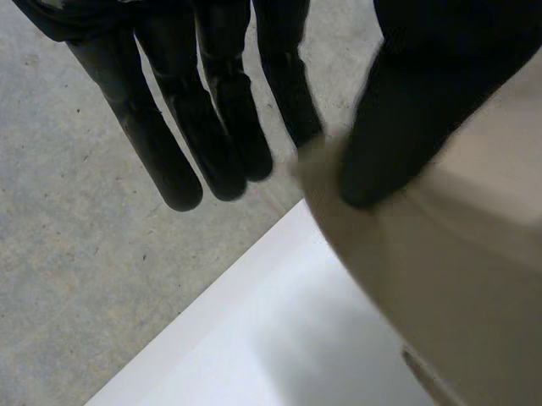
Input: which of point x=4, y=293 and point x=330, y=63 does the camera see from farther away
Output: point x=330, y=63
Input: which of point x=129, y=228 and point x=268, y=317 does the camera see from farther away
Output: point x=129, y=228
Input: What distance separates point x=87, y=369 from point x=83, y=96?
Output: roughly 385 mm
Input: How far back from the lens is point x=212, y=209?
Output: roughly 521 mm
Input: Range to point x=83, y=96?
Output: roughly 468 mm
